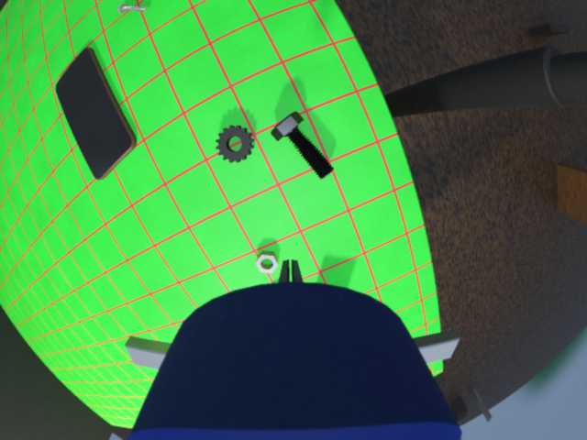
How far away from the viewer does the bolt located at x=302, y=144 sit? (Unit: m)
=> ~0.20 meters
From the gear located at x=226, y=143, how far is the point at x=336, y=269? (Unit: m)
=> ~0.16 meters
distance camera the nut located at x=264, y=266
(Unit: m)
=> ~0.24 meters
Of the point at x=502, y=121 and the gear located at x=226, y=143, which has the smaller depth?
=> the gear located at x=226, y=143
